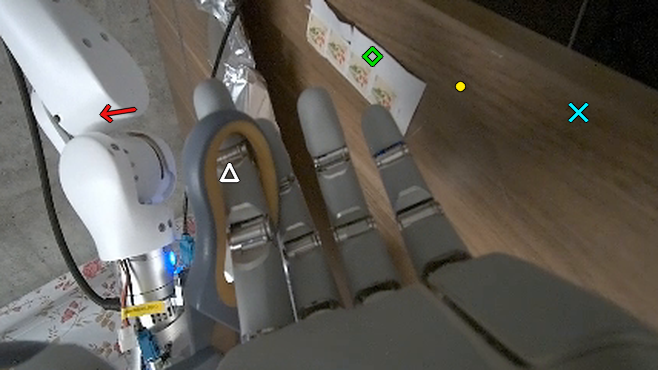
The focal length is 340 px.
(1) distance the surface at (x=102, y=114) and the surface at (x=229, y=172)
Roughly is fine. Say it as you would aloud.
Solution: twenty-three centimetres
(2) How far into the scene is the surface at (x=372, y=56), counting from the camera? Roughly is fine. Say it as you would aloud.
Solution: twenty-three centimetres
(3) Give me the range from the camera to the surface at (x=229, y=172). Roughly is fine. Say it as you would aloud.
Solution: eleven centimetres
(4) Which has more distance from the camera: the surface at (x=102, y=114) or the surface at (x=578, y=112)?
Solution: the surface at (x=102, y=114)
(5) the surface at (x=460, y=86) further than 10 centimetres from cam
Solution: yes
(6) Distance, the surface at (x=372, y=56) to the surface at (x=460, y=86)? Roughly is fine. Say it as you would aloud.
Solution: six centimetres
